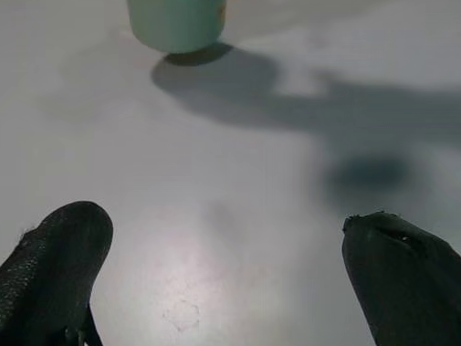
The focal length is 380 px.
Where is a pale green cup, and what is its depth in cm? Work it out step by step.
Pixel: (176, 13)
Edges: (129, 12), (225, 12)
Size in pixels = 225 - 129 = 96 px
Actual size ≈ 7.2 cm
Distance = focal length * actual size / size in pixels = 380 * 7.2 / 96 = 28.5 cm
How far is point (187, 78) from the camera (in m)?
0.30
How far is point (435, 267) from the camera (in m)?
0.07
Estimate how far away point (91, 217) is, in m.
0.09
